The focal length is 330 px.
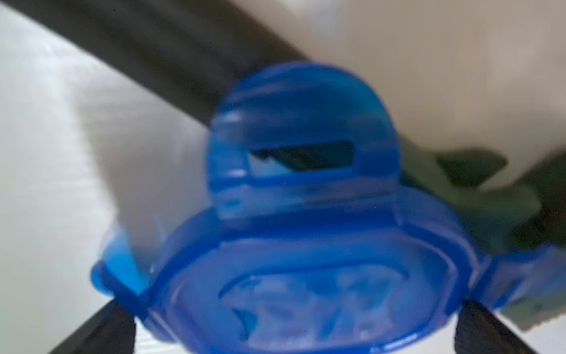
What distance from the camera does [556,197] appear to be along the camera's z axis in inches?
3.58

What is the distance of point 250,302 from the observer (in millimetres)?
87

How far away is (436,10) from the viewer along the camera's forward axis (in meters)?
0.070

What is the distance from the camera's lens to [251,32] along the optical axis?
5.9 centimetres

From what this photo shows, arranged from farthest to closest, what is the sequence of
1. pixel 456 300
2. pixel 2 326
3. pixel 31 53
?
pixel 2 326
pixel 456 300
pixel 31 53

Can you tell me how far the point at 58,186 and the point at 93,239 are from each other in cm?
1.8

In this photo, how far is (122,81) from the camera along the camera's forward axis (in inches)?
2.88

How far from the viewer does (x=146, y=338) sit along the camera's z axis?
0.418ft

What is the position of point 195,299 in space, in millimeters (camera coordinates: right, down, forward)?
(-20, 27, 84)

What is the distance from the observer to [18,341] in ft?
0.395

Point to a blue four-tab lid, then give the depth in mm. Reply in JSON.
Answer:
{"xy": [300, 295], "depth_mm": 86}

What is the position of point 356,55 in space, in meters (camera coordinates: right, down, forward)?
(0.017, -0.027, 0.074)

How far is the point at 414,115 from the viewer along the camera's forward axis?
0.085 m

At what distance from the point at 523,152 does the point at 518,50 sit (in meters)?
0.032

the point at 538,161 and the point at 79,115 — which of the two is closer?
the point at 79,115

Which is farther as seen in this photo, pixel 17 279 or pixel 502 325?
pixel 17 279

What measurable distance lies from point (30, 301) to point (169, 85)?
9.0 centimetres
